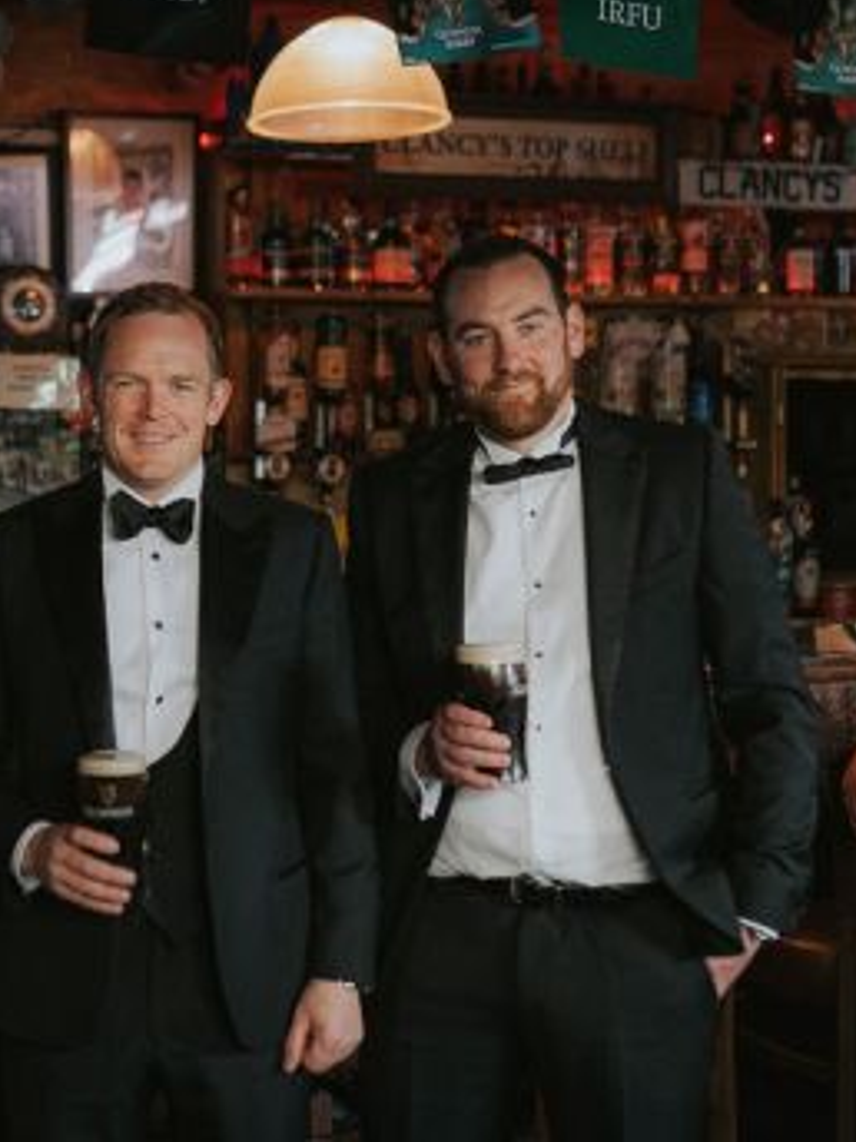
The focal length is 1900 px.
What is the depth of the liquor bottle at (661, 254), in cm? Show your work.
Edge pixels: (662, 212), (663, 297)
True span ≈ 33.2 cm
Span in the image = √((663 - 662)² + (297 - 212)²) = 85 px
Depth = focal length · true span / span in the image = 1900 · 33.2 / 85 = 742.1 cm
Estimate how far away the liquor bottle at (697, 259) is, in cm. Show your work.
Edge pixels: (694, 215), (696, 293)
True span ≈ 30.7 cm
Span in the image = √((696 - 694)² + (293 - 215)²) = 78 px
Depth = focal length · true span / span in the image = 1900 · 30.7 / 78 = 747.8 cm
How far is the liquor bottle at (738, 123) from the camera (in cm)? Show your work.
Edge pixels: (741, 80), (740, 158)
True span ≈ 31.1 cm
Span in the image = √((741 - 740)² + (158 - 80)²) = 78 px
Depth = focal length · true span / span in the image = 1900 · 31.1 / 78 = 757.6 cm
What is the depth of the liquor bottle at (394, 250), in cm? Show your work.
Edge pixels: (394, 214), (394, 287)
True span ≈ 27.5 cm
Span in the image = 287 - 214 = 73 px
Depth = focal length · true span / span in the image = 1900 · 27.5 / 73 = 715.8 cm
